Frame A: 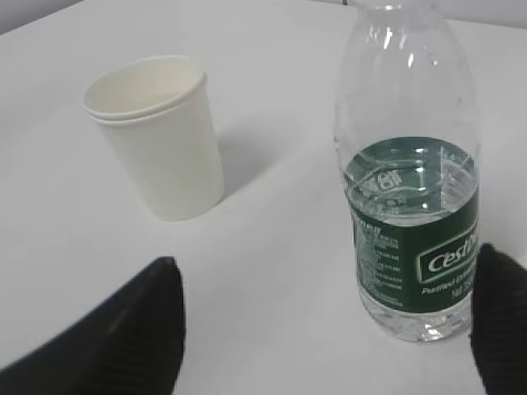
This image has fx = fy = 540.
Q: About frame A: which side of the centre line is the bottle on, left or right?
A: right
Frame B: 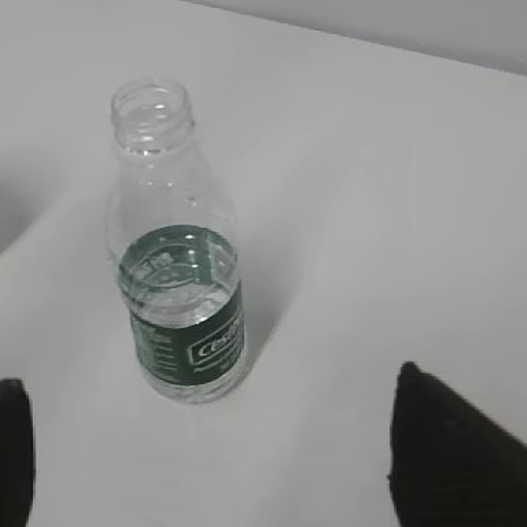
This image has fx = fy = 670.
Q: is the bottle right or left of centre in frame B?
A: left
